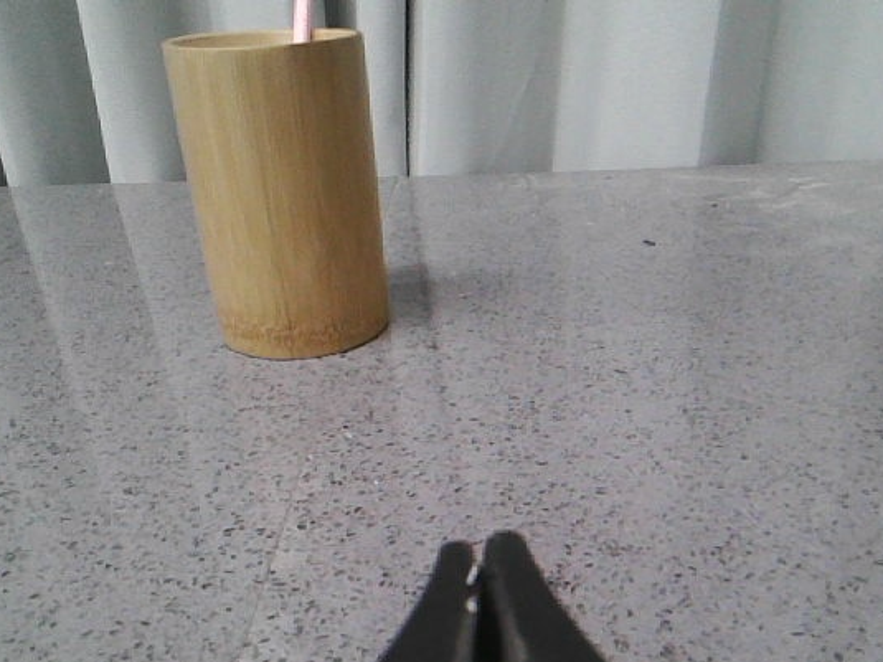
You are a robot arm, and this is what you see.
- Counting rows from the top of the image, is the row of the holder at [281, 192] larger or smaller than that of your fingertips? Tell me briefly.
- The row number is smaller for the holder at [281, 192].
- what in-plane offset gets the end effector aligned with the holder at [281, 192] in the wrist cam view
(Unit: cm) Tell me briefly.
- Shift it 8.2cm left and 2.6cm up.
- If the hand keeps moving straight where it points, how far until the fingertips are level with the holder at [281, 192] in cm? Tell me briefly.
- I'd say 22.8cm.
